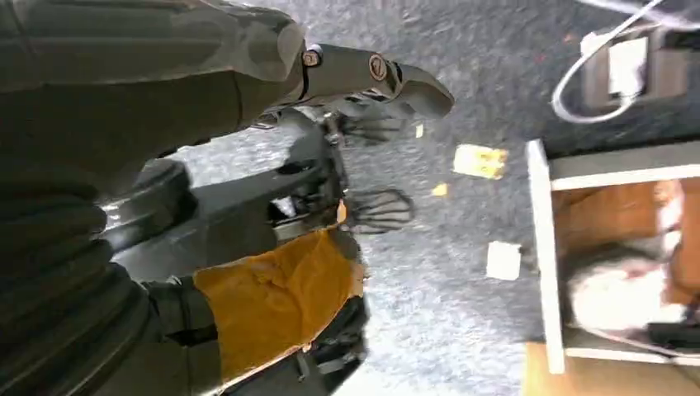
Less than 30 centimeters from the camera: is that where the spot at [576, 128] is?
No.

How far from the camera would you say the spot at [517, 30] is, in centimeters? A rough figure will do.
About 53 centimeters.

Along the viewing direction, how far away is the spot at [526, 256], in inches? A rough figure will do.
About 28 inches.

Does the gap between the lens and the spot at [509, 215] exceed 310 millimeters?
Yes.

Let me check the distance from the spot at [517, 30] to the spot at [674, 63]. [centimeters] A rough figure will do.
About 22 centimeters.

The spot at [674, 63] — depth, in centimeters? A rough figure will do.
About 49 centimeters.

